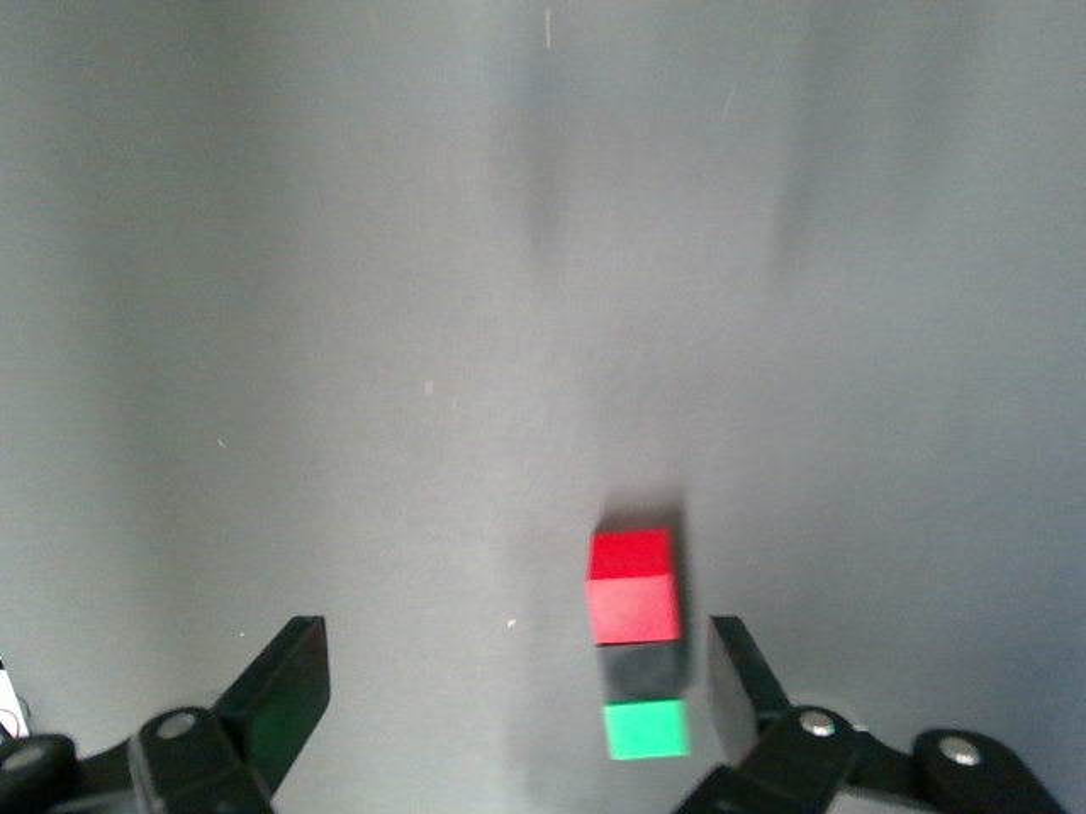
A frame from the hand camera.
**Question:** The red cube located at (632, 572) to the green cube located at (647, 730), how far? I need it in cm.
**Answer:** 9 cm

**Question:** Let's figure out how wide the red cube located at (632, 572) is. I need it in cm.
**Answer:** 4 cm

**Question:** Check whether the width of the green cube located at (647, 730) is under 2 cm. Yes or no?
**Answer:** no

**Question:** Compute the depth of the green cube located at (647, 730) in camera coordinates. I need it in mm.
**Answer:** 319 mm

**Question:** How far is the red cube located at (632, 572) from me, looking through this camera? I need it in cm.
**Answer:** 29 cm

